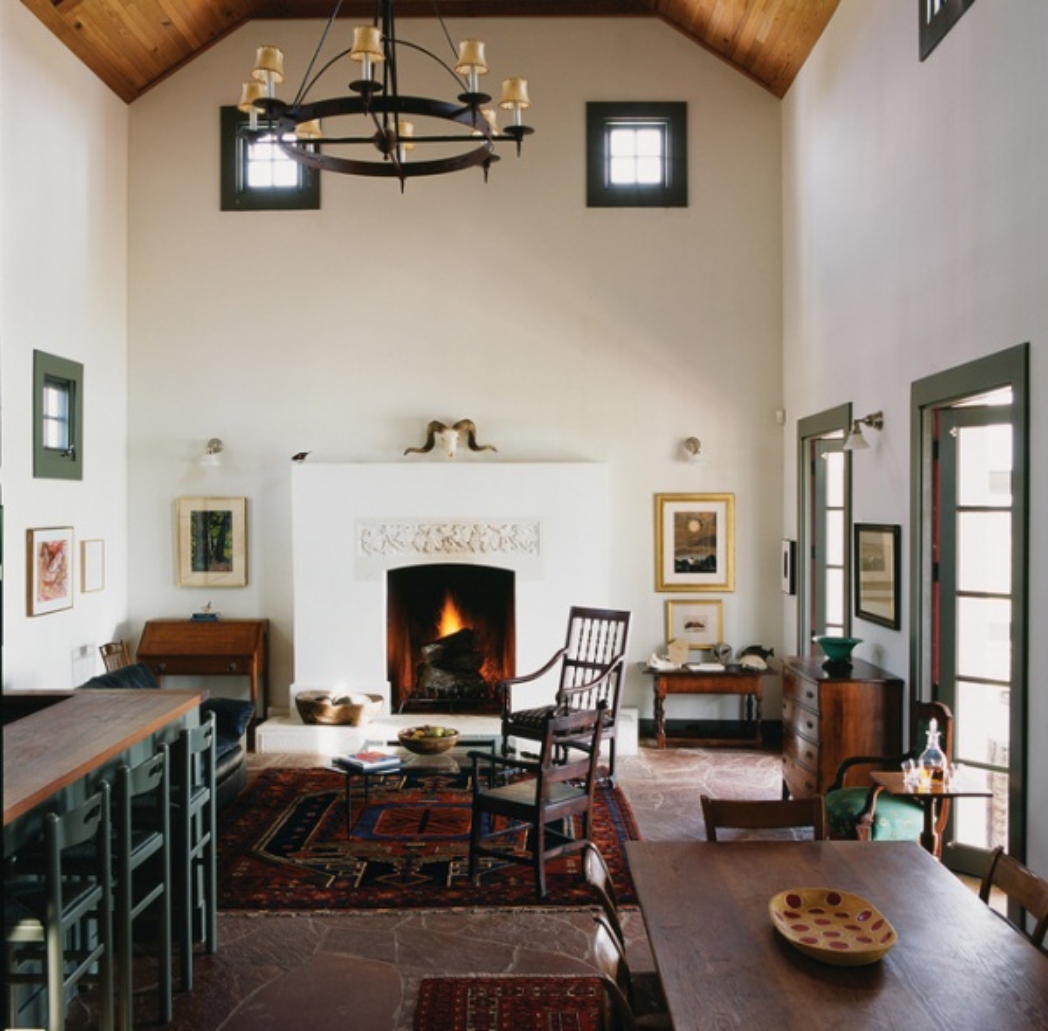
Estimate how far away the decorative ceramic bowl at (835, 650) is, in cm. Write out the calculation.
Endpoints: (814, 639), (862, 642)
Actual size ~ 29.6 cm
Apparent size = sqrt((862 - 814)**2 + (642 - 639)**2) = 48 px
Focal length ~ 1040 px
Depth = focal length * actual size / apparent size = 1040 * 29.6 / 48 = 641.3 cm
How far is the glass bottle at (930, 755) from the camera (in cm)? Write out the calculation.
Endpoints: (932, 718), (932, 783)
Actual size ~ 31.0 cm
Apparent size = 783 - 718 = 65 px
Depth = focal length * actual size / apparent size = 1040 * 31.0 / 65 = 496.0 cm
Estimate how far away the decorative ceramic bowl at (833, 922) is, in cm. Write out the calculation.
Endpoints: (768, 903), (894, 946)
Actual size ~ 38.0 cm
Apparent size = sqrt((894 - 768)**2 + (946 - 903)**2) = 133 px
Depth = focal length * actual size / apparent size = 1040 * 38.0 / 133 = 297.1 cm
